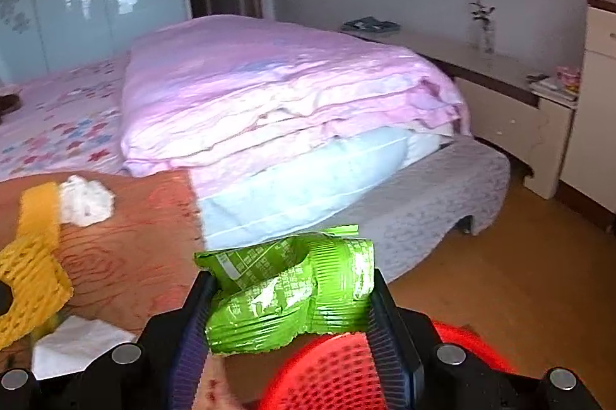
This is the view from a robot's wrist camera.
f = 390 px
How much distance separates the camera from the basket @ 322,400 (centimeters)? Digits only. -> 32.0
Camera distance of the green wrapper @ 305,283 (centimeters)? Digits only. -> 9.7
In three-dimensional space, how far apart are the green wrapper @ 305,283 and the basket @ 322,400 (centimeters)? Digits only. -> 28.3
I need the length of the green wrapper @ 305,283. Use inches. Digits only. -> 1.7
